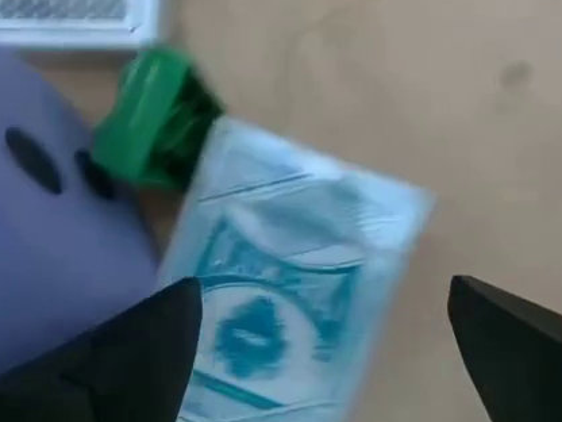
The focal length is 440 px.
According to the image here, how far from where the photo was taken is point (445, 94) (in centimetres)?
13.6

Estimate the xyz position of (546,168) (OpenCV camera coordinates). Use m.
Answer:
(0.081, -0.013, 0.133)

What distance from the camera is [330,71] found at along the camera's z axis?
140 millimetres

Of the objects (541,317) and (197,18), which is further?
(197,18)

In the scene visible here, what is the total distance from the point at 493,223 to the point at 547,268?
21 mm

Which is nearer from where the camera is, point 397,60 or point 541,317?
point 541,317

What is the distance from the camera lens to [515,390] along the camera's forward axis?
0.08 m

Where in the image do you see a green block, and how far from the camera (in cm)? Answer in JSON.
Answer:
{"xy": [156, 118], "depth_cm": 11.4}

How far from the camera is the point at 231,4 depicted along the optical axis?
0.470 feet

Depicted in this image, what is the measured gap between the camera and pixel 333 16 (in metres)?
0.14

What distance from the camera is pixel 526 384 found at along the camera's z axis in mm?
76

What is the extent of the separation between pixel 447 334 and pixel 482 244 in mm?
30

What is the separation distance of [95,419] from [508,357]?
2.80 inches

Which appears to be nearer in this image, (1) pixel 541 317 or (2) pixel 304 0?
(1) pixel 541 317

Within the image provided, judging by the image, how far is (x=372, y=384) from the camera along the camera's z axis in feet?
0.45

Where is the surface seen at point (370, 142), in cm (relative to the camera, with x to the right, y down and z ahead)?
(2.8, -2.1, 13.8)

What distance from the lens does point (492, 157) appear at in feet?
0.44

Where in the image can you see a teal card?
(287, 298)

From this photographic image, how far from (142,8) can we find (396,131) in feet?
0.28
